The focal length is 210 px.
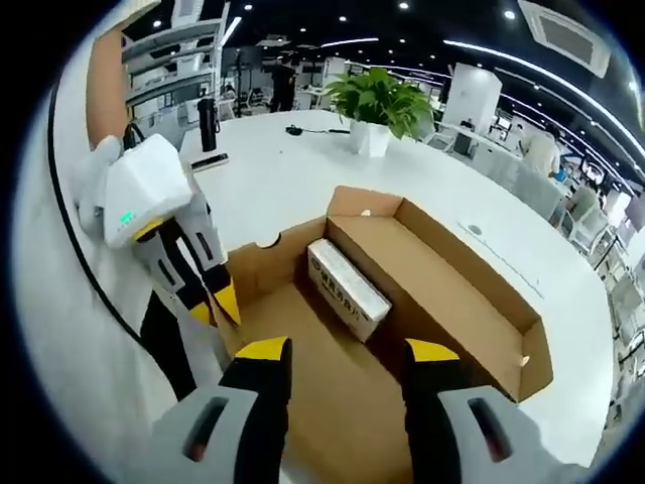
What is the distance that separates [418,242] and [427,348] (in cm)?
24.6

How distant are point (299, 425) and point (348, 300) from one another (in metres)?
0.15

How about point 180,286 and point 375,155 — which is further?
point 375,155

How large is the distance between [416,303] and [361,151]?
0.64 metres

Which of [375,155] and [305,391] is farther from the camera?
[375,155]

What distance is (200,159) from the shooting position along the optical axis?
571 millimetres

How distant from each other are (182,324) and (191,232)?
0.516 feet

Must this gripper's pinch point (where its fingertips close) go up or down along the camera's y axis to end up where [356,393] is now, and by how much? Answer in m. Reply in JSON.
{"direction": "down", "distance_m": 0.103}

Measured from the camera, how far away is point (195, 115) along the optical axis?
1.48 metres

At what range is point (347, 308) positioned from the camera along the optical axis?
0.745 ft

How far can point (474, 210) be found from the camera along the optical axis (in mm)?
543

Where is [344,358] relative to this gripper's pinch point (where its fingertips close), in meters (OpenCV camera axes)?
(-0.003, 0.071, 0.094)

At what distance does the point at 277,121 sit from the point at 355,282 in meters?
1.13

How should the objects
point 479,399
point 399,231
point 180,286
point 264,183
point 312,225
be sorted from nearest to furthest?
point 479,399, point 180,286, point 312,225, point 399,231, point 264,183

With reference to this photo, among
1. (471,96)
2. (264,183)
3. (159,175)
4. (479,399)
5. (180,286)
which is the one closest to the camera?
(479,399)

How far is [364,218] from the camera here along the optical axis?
0.29m

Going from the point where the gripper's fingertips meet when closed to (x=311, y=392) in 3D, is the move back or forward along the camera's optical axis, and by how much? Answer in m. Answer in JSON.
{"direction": "forward", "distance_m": 0.061}

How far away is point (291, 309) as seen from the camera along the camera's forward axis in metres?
0.26

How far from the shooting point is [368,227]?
0.28 metres

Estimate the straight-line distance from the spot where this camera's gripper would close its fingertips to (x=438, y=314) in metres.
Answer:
0.10

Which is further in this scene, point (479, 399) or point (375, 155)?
point (375, 155)

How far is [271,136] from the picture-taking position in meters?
0.78

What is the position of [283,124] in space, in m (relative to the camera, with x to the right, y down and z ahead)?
(-0.275, -0.640, 0.955)

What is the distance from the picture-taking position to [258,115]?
1.15m

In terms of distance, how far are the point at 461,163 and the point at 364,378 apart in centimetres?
109.8

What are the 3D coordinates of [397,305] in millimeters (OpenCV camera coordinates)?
(60, 57, 201)

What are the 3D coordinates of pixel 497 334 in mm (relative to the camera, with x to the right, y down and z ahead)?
(200, 108, 195)
